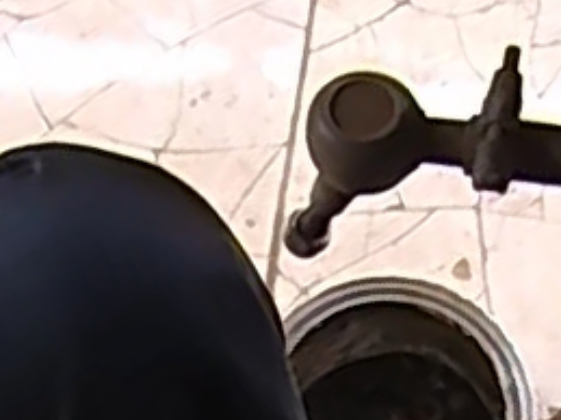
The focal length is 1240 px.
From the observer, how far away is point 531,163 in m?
0.422

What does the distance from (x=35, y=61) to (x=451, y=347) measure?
38.5 cm

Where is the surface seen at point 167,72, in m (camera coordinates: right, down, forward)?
(-0.083, -0.102, 0.929)

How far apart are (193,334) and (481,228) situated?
512 mm

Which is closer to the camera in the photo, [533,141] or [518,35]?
[533,141]

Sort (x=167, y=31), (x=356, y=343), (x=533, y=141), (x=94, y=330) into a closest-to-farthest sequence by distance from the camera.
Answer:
(x=94, y=330)
(x=533, y=141)
(x=356, y=343)
(x=167, y=31)

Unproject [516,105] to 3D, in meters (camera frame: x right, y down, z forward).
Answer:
(0.081, -0.036, 0.422)

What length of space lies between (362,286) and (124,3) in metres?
0.387

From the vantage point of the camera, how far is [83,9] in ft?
3.128

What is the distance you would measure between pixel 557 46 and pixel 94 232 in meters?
0.613

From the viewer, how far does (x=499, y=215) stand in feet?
2.779

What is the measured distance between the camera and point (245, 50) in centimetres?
92.8

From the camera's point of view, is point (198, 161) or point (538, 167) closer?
point (538, 167)

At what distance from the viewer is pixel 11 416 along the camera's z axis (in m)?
0.341

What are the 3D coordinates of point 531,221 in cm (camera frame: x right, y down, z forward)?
(17.3, 0.8, 84.2)

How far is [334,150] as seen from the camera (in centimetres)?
43.7

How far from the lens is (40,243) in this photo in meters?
0.357

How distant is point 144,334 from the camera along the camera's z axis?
1.148 ft

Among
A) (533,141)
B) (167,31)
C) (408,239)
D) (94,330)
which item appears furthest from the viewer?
(167,31)

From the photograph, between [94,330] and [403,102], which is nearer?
[94,330]

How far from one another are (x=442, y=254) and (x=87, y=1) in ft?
1.108

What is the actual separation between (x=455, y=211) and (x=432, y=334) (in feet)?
0.370

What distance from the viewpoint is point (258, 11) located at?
3.090 ft
